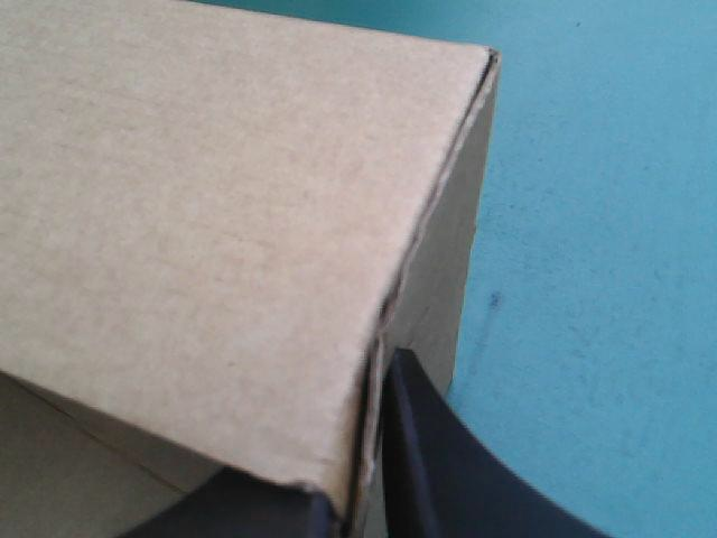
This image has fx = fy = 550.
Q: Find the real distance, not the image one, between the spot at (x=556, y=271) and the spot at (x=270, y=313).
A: About 232 millimeters.
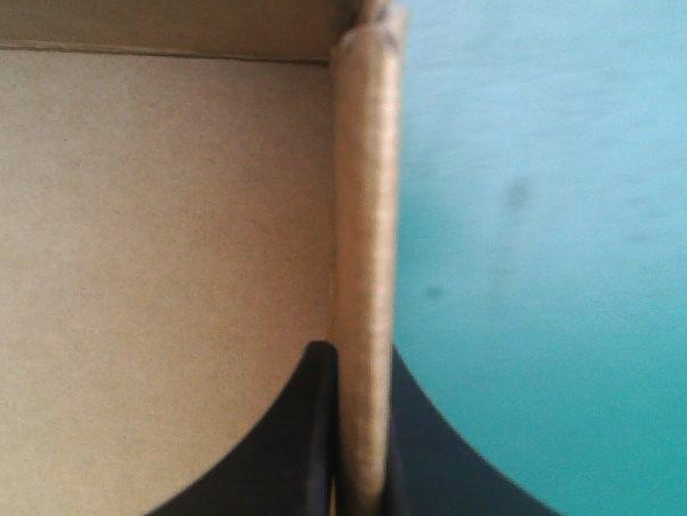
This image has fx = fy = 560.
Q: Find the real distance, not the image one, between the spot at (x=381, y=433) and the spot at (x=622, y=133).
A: About 135 millimeters.
